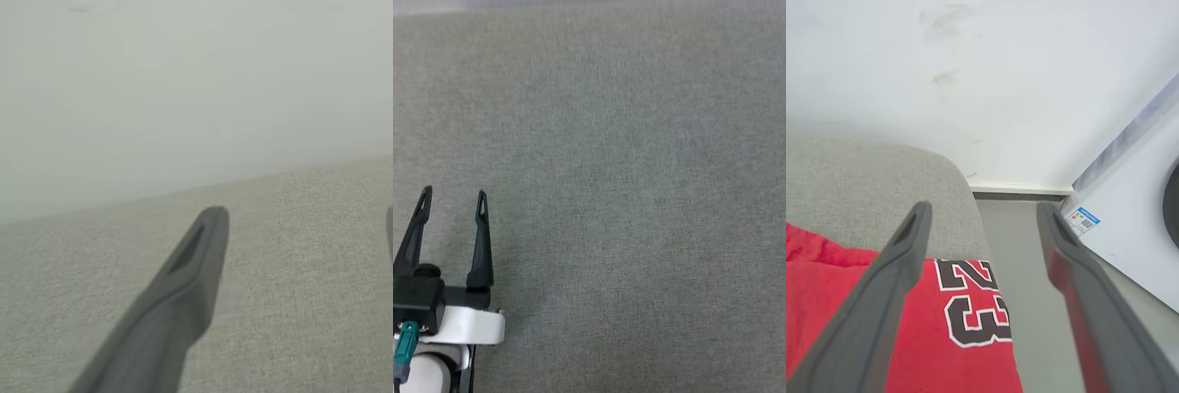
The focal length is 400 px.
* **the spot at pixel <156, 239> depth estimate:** 13.3 inches
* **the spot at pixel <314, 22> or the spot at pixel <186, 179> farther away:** the spot at pixel <186, 179>
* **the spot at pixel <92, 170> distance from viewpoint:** 24.4 inches
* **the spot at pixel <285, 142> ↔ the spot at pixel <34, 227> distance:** 12.3 inches
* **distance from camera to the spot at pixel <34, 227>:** 17.1 inches
